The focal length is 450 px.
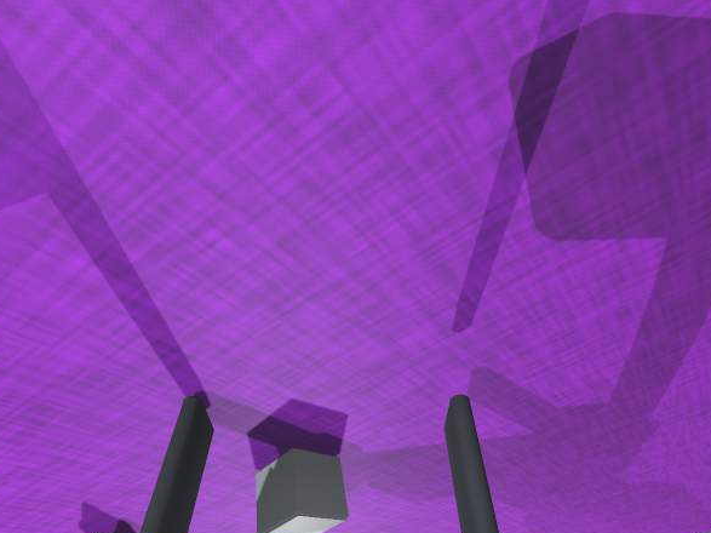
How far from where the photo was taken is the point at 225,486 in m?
0.184

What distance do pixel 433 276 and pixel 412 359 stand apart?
0.037 meters

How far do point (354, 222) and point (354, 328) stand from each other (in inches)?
1.50

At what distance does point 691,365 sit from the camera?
0.180 metres

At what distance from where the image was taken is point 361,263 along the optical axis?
107 millimetres

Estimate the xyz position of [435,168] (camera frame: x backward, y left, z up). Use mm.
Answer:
(-92, -16, 20)

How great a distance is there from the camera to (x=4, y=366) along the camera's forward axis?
110 mm

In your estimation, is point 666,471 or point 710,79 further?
point 666,471

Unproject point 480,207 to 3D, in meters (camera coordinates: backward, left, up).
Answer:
(-0.101, -0.028, 0.013)

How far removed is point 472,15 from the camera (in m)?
0.072

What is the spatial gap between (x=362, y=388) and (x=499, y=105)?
98 mm

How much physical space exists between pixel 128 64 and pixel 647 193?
0.112 m

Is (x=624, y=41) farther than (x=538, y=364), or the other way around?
(x=538, y=364)

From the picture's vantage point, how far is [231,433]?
0.154 m

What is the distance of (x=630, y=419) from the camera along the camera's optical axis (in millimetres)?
211

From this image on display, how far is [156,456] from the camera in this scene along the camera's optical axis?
6.14 inches

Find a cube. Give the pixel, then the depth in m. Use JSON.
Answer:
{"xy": [299, 496], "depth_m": 0.157}

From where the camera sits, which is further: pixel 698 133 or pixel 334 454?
pixel 334 454
